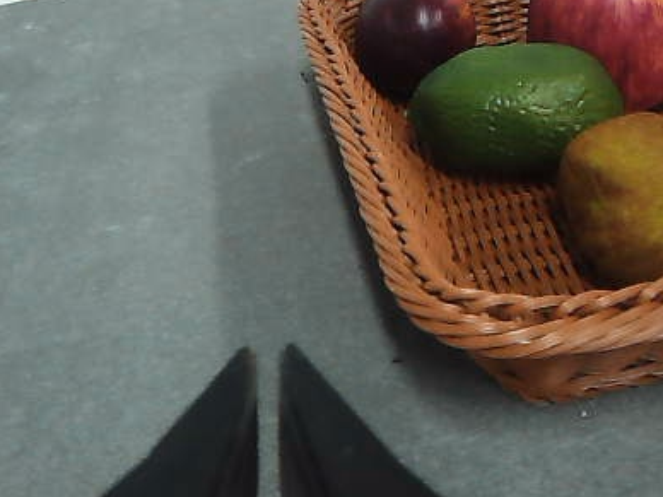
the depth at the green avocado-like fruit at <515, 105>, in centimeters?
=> 31 cm
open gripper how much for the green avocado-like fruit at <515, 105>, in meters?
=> 0.06 m
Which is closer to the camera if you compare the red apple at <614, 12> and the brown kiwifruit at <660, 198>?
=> the brown kiwifruit
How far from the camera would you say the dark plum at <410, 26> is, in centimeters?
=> 38 cm
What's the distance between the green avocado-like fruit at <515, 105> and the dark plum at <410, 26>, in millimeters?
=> 90 mm
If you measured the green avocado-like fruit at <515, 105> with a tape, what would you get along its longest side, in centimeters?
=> 9 cm
